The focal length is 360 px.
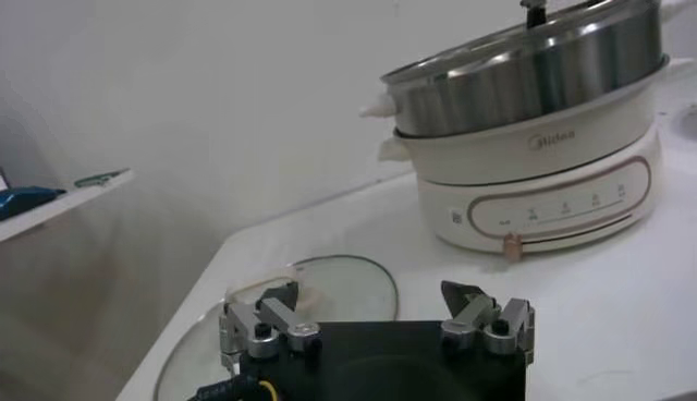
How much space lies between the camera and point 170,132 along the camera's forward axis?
0.745 m

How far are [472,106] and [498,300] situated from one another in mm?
184

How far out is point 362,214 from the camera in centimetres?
65.0

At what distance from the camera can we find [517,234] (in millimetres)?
362

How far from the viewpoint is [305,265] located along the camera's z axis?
1.766 feet

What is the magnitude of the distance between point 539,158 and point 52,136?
908 mm

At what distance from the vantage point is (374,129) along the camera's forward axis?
29.62 inches

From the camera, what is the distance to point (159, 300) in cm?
87.6

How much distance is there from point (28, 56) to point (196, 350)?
693 millimetres

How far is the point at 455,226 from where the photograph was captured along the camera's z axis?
1.348 feet

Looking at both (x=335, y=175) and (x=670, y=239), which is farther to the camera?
(x=335, y=175)

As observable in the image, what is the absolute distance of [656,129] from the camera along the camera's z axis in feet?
1.124

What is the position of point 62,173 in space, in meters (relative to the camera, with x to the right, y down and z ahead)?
(-0.630, -0.065, 0.770)

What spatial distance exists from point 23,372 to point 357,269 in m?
1.054

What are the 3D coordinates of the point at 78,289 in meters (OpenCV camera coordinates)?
(-0.666, 0.208, 0.863)

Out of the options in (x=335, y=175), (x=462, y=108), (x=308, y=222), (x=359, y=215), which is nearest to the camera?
(x=462, y=108)

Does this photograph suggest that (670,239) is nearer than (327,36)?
Yes

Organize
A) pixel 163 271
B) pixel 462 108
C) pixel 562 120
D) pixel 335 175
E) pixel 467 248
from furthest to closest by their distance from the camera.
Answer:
pixel 163 271 → pixel 335 175 → pixel 467 248 → pixel 462 108 → pixel 562 120

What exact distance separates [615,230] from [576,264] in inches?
2.08

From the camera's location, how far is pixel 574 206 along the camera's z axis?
0.336m

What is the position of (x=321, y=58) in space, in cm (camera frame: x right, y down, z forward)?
(-5.9, -28.6, 70.4)

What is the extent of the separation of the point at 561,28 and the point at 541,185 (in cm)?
13.4

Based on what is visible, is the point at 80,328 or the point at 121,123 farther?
the point at 80,328
